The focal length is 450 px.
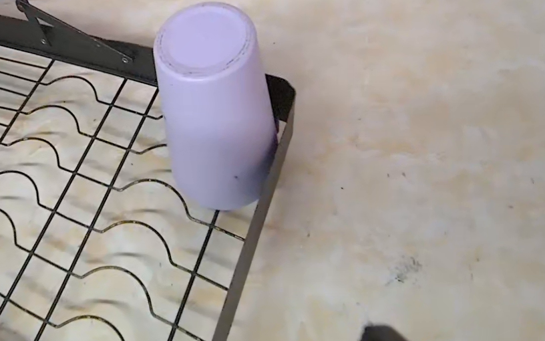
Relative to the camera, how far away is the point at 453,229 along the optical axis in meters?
0.385

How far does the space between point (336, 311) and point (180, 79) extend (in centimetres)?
19.2

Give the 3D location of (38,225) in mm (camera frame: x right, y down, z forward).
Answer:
(-196, 46, 350)

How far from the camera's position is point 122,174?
375 millimetres

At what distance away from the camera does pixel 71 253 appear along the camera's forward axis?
344 millimetres

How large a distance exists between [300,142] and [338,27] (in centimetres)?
13.6

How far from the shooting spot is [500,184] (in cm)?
40.4

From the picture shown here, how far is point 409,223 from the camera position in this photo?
38.5 cm

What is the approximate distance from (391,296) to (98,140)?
255 mm

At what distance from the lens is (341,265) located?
36.7 centimetres

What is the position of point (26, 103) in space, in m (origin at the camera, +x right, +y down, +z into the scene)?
(-0.247, -0.062, 0.406)

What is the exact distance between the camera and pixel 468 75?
0.454m

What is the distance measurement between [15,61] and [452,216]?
0.422 m

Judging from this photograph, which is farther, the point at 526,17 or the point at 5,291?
the point at 526,17

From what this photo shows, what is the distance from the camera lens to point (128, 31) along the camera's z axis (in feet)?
1.540

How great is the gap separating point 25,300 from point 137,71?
20.9 centimetres

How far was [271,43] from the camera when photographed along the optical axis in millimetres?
463

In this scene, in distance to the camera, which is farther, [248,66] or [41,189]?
[41,189]

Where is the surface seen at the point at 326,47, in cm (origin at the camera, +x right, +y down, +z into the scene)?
(4.7, -11.3, 46.3)

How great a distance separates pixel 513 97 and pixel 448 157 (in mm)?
80

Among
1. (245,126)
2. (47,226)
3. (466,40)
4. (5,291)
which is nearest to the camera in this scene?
(245,126)

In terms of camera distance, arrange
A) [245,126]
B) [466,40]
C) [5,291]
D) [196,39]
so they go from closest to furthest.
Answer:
[196,39] < [245,126] < [5,291] < [466,40]

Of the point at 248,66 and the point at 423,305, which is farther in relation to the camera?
the point at 423,305
